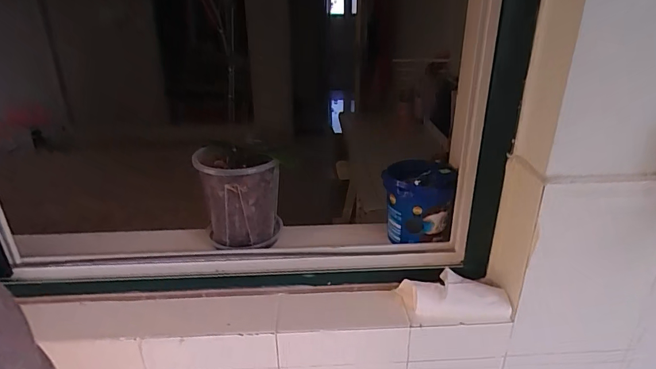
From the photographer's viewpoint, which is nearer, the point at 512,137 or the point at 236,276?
the point at 512,137

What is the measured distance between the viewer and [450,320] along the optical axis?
615mm

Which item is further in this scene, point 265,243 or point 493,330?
point 265,243

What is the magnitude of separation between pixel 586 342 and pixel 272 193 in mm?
560

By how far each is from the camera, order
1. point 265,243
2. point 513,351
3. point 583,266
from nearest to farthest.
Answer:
point 583,266
point 513,351
point 265,243

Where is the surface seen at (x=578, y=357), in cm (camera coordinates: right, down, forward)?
(39.7, 27.4, 65.1)

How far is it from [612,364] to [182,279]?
71.4cm

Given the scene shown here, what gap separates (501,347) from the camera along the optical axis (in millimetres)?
632

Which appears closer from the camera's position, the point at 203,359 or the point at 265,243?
the point at 203,359

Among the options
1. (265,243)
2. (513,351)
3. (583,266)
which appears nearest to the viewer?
(583,266)

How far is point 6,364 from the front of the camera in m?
0.213

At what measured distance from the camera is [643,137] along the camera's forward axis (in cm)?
53.7

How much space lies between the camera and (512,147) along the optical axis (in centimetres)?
59.7

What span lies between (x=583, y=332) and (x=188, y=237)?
0.685m

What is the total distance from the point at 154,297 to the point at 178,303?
43 millimetres

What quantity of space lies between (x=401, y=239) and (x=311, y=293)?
0.642 feet

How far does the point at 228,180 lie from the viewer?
679 millimetres

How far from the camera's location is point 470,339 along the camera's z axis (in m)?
0.624

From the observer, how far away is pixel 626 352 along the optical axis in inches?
25.94

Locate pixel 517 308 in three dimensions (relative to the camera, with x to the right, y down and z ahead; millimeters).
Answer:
(278, 182, 604)

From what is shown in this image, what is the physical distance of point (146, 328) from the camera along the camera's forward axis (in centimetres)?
60.6

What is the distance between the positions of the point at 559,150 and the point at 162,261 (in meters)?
0.643

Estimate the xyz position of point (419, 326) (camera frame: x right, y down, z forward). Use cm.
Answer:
(13.6, 21.1, 61.2)
